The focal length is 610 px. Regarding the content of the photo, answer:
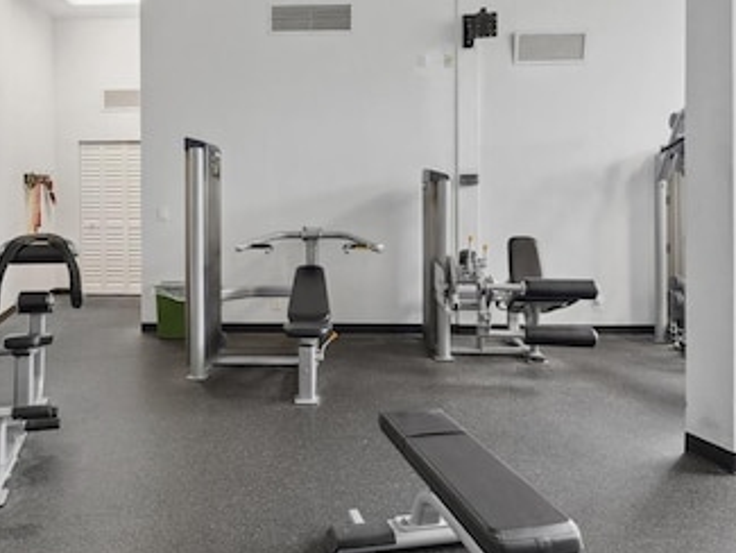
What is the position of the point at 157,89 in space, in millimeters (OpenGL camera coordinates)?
(-1828, 1615, -4972)

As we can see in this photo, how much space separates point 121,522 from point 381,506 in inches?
37.2

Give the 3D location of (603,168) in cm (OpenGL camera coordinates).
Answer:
(192, 93, -546)

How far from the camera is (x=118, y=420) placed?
3.15m

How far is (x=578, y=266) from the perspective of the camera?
5.50 meters

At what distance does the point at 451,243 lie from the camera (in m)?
5.30

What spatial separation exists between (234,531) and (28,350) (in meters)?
1.29

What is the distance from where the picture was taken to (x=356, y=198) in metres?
5.31

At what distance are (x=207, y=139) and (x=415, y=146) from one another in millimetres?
1791

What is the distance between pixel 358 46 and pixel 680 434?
144 inches

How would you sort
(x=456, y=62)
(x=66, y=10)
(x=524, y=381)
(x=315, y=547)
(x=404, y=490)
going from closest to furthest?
1. (x=315, y=547)
2. (x=404, y=490)
3. (x=524, y=381)
4. (x=456, y=62)
5. (x=66, y=10)

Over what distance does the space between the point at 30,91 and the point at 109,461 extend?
481 cm

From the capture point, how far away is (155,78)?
4958 millimetres

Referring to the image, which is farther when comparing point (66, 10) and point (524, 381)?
point (66, 10)

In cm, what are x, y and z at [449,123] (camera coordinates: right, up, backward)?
(65, 132, -530)

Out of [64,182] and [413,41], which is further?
[64,182]

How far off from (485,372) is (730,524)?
2027 mm

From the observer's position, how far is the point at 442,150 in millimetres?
5322

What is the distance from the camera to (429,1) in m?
5.20

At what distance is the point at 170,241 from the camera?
5.18 metres

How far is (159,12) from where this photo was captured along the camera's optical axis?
4907mm

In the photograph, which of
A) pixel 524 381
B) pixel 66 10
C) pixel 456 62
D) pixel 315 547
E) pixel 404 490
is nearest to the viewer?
pixel 315 547

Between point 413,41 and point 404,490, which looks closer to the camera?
point 404,490
